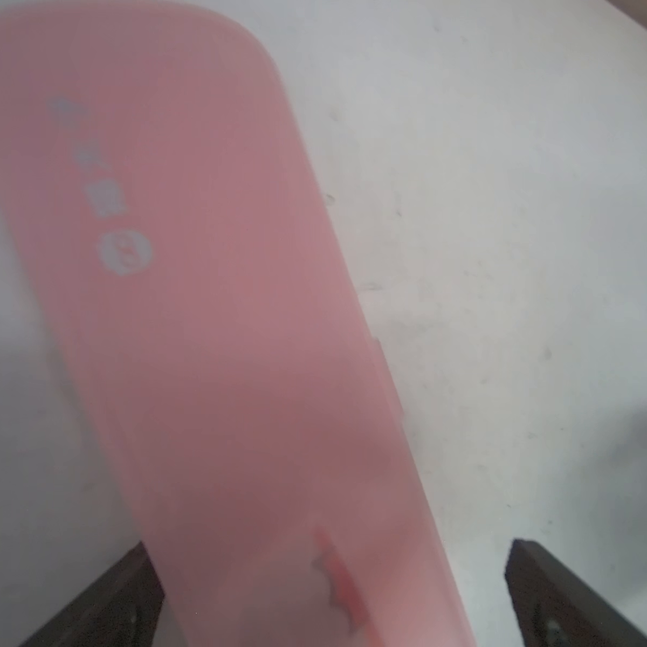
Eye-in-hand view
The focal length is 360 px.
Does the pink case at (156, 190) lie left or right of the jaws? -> left
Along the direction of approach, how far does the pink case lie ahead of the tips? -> approx. 42 mm
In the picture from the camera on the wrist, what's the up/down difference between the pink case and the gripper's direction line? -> 79 mm up
